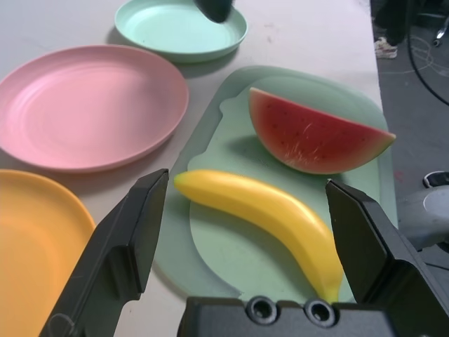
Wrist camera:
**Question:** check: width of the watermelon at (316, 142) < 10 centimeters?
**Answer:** yes

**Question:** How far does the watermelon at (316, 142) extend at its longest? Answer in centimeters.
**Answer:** roughly 12.0 centimeters

